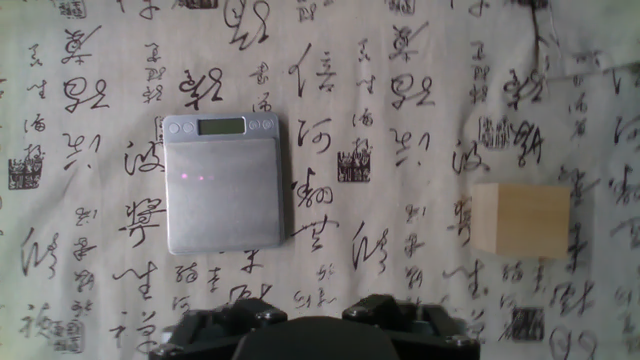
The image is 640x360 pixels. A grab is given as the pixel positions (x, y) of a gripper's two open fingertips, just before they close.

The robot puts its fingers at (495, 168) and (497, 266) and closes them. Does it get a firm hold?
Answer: Yes

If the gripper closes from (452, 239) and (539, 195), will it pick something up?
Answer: No

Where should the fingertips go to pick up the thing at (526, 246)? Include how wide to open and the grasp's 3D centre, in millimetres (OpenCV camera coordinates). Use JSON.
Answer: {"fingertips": [[479, 254], [550, 181]], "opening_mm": 90, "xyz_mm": [169, 37, 399]}

